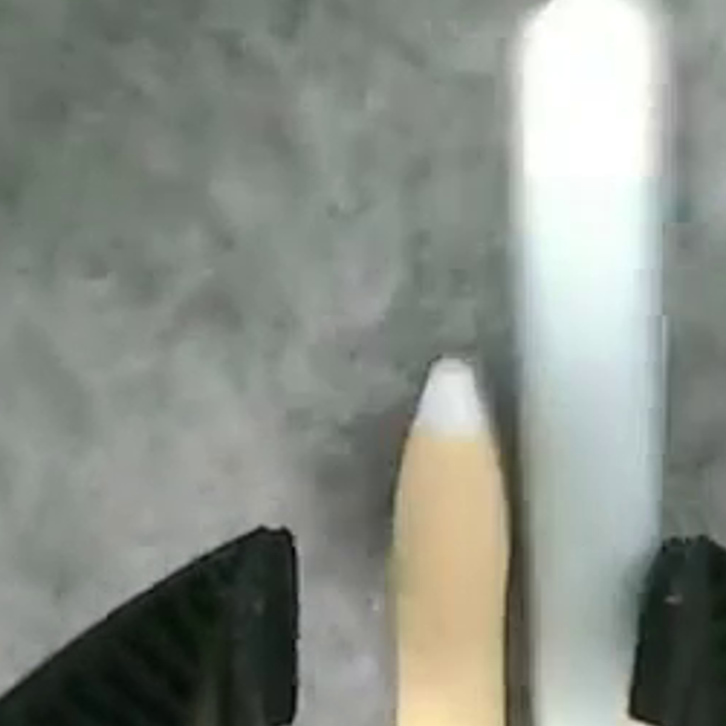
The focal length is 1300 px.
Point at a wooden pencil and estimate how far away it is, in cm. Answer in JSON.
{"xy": [449, 655], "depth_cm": 12.7}
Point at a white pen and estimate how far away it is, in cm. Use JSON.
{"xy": [588, 394], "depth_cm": 12.3}
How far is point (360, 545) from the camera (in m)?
0.131
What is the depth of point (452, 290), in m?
0.123
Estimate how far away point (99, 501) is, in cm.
12.8
